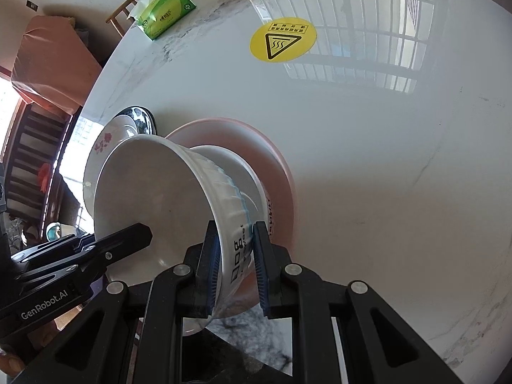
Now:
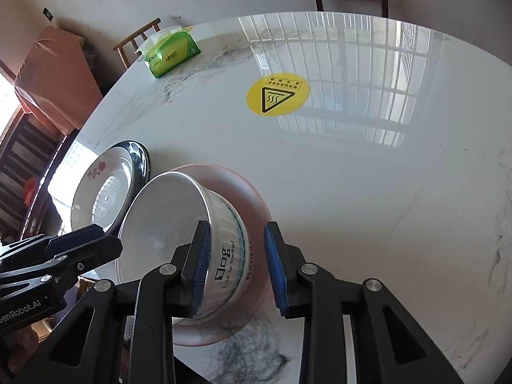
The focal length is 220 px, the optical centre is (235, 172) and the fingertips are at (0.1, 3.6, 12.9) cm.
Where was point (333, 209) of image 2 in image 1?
[352, 158]
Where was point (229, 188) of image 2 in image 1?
[241, 142]
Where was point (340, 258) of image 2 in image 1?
[364, 209]
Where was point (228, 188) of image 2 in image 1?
[240, 142]
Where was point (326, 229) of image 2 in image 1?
[346, 179]
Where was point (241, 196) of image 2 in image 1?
[254, 149]
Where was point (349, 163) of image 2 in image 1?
[362, 110]
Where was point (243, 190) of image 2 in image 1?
[256, 142]
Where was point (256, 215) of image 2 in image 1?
[272, 169]
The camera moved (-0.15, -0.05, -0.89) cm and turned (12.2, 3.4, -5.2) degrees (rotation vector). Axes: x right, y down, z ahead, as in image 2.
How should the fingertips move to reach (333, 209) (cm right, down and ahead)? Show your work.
In image 1: (352, 158)
Lens distortion: too large to triangulate
Depth ≈ 19.8 cm
Right of the camera ≈ 9.6 cm
Down from the camera ≈ 3.6 cm
From the fingertips = (right, down, depth) - fingertips = (9.6, 3.6, 19.8) - (0.1, 3.6, 12.9) = (9.5, 0.0, 6.9) cm
Would closing now pinch that exact spot? no
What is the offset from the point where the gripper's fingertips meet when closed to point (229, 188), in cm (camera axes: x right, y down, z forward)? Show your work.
In image 1: (241, 142)
Lens distortion: small
With the camera's turn undone = (241, 142) rotated by (-12.2, -3.4, 5.2) degrees = (228, 189)
Shift in x = 228 - 229 = -1 px, too small to triangulate
Depth ≈ 15.8 cm
Right of the camera = (x - centre x) · depth / focal length = (229 - 235) · 15.8 / 220 = -0.4 cm
Down from the camera = (y - centre y) · depth / focal length = (188 - 172) · 15.8 / 220 = 1.1 cm
From the fingertips = (right, down, depth) - fingertips = (-0.4, 1.1, 15.8) - (0.1, 3.6, 12.9) = (-0.5, -2.5, 2.9) cm
Would closing now pinch that exact spot? no
